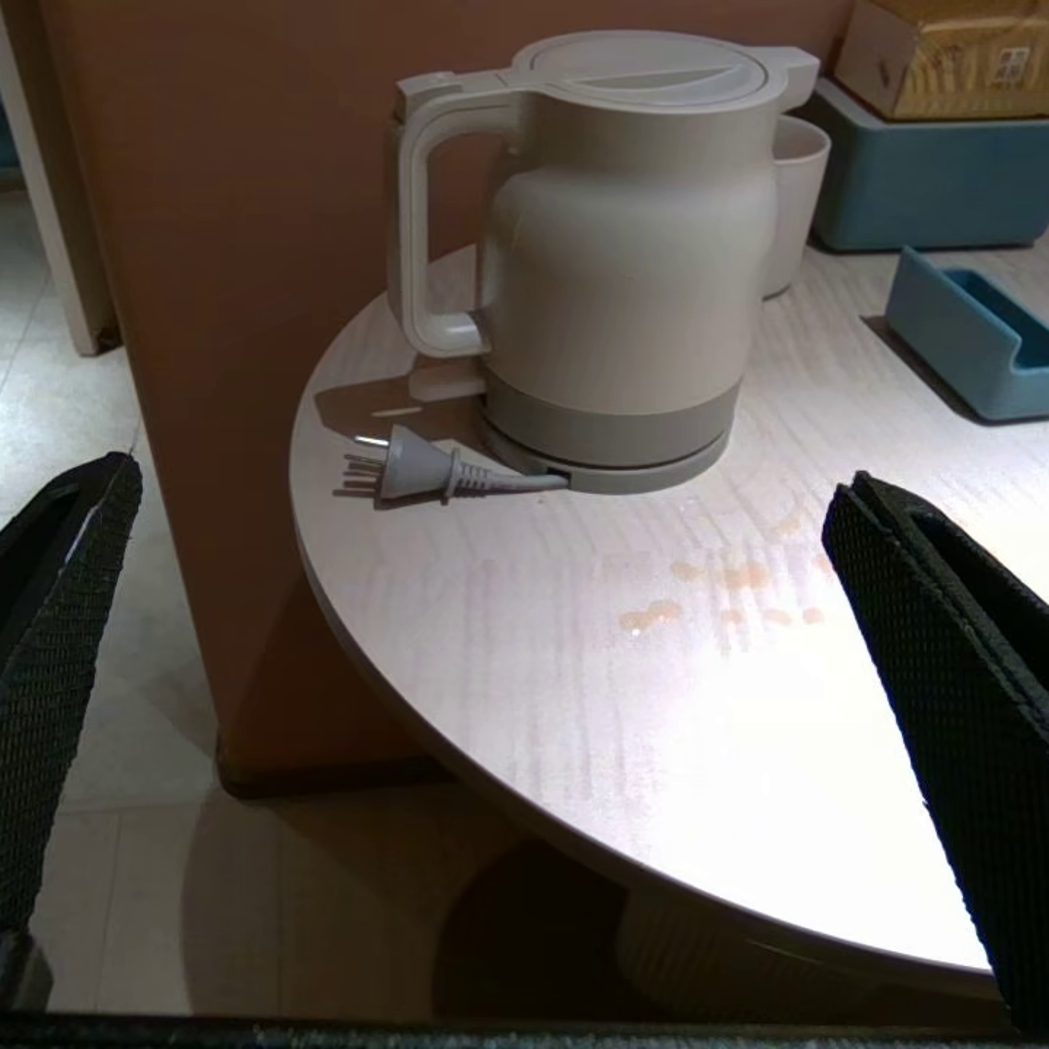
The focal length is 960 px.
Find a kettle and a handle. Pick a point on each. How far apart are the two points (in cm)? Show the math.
Kettle: at (628, 228), depth ≈ 40.7 cm
Handle: at (453, 104), depth ≈ 39.6 cm
Offset across the image ≈ 8.9 cm
Depth offset = 40.7 − 39.6 = 1.1 cm
Total distance = √(offset across the image² + depth offset²) = √(8.9² + 1.1²) = 9.0 cm
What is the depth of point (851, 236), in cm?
69.3
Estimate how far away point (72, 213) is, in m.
1.89
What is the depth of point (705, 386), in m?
0.46
